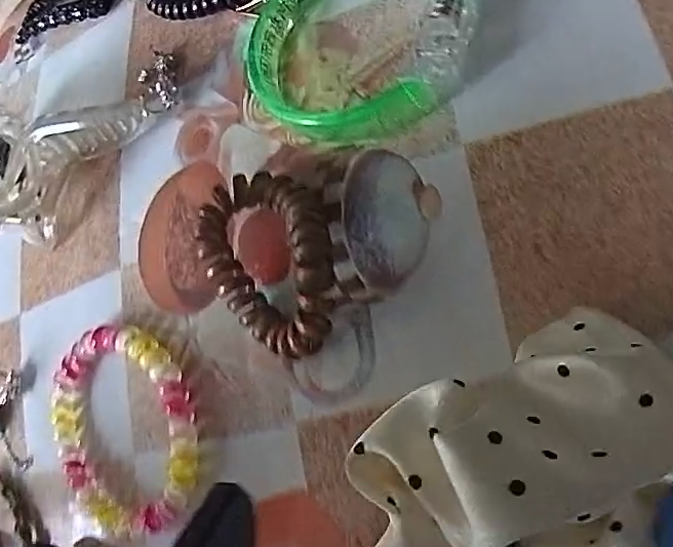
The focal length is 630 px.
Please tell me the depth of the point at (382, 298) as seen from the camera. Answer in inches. 6.8 inches.
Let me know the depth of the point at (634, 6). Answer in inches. 6.3 inches.
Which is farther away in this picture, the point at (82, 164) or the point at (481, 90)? The point at (82, 164).
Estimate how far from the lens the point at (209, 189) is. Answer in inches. 8.3 inches.
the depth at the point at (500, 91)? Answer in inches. 6.8 inches.
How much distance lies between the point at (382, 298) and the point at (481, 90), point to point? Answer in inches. 2.6 inches.
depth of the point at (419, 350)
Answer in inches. 6.5 inches.
